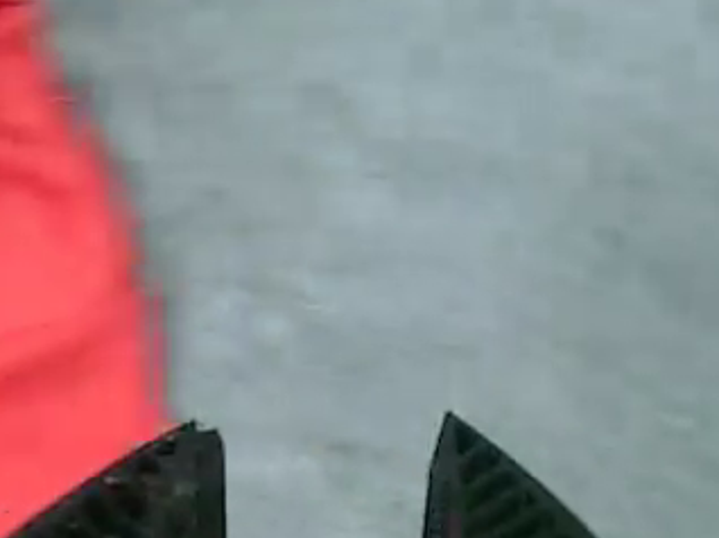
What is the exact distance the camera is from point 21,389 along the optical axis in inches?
10.05

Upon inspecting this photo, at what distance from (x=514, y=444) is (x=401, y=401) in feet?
0.12

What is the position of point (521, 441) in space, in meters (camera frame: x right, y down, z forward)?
(0.046, 0.049, 0.292)

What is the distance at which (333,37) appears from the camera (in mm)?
266

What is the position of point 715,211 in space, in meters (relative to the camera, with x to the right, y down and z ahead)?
(0.099, -0.016, 0.298)

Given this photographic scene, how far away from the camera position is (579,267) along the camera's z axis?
0.29m

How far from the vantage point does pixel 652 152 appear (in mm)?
292

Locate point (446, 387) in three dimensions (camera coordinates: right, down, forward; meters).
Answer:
(0.024, 0.033, 0.284)

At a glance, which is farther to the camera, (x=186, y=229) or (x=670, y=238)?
(x=670, y=238)

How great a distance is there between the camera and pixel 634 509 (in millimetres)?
304

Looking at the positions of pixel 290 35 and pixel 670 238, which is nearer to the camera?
pixel 290 35

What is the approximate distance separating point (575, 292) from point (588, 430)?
40mm

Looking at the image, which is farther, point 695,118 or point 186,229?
point 695,118

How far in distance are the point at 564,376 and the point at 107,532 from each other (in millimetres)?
205

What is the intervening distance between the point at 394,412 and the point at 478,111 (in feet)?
0.28

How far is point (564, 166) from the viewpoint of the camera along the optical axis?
0.29 metres

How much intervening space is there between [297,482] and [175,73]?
113 millimetres

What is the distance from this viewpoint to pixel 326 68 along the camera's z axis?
266 millimetres

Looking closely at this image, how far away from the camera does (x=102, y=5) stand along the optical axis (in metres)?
0.25

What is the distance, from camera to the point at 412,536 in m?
0.29

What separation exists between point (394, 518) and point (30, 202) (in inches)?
5.13
